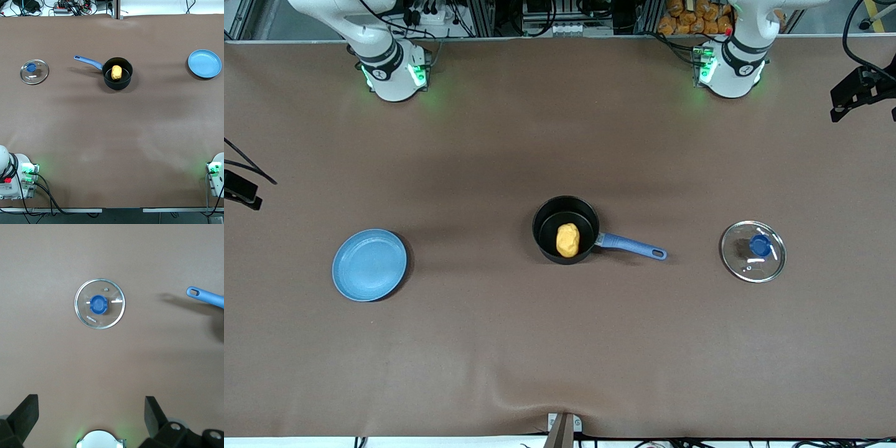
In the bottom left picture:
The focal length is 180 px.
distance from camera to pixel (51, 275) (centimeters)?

Around 61.1 centimeters.

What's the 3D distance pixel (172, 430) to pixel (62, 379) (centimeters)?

About 63.1 centimeters, straight-line.

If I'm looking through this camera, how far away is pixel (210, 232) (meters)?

That's 0.586 meters.

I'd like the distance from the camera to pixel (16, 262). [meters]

It's about 0.604 meters away.

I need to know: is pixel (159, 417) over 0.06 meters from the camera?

Yep.

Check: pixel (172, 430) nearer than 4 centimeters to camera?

Nope.

